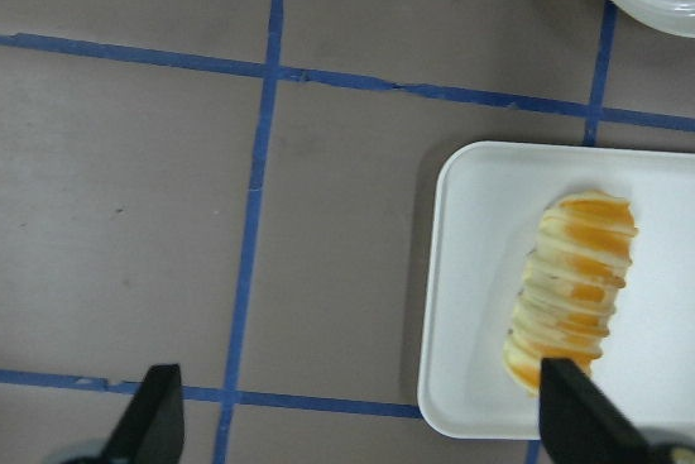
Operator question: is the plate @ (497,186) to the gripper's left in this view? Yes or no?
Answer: No.
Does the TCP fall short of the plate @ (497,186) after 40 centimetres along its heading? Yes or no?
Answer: No.
